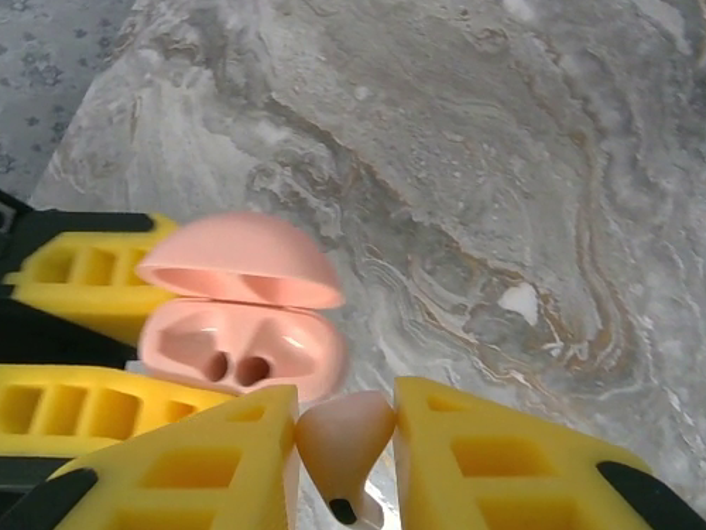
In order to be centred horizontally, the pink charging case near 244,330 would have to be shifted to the right.
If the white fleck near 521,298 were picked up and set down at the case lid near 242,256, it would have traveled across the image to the left.
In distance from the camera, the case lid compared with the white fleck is closer.
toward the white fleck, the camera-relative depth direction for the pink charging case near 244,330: farther
